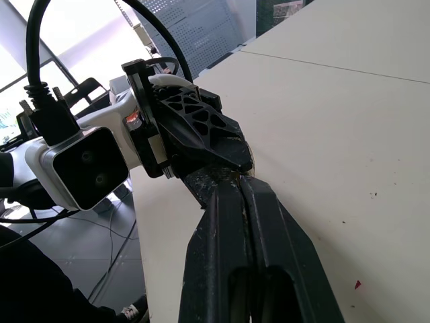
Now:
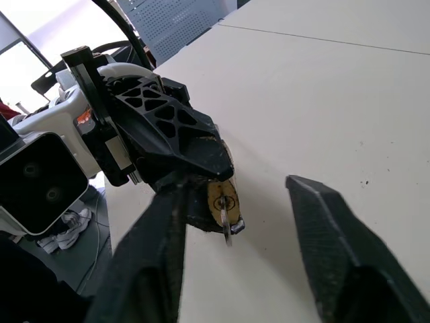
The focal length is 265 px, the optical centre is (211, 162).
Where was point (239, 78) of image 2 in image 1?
[258, 99]
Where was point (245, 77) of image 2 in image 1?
[263, 98]
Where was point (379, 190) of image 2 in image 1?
[386, 200]
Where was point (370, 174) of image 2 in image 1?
[378, 187]
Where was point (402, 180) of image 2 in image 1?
[407, 192]
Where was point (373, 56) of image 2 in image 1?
[383, 82]
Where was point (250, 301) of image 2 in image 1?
hidden
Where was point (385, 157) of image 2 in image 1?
[393, 172]
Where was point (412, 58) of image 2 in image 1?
[420, 85]
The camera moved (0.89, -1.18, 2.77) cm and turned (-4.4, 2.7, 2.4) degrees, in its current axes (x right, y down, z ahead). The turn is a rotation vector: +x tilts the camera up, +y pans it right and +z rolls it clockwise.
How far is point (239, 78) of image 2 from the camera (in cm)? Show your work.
Match in image 1: (258, 99)
Lens distortion: small
With the camera's turn undone = (258, 99) rotated by (4.4, -2.7, -2.4) degrees = (243, 76)
Shift in x = 243 − 239 = 4 px, too small to triangulate
Depth ≈ 42.8 cm
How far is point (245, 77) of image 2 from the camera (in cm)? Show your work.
Match in image 1: (263, 98)
Lens distortion: small
With the camera's turn undone = (263, 98) rotated by (4.4, -2.7, -2.4) degrees = (248, 75)
Shift in x = 248 − 245 = 3 px, too small to triangulate
Depth ≈ 42.0 cm
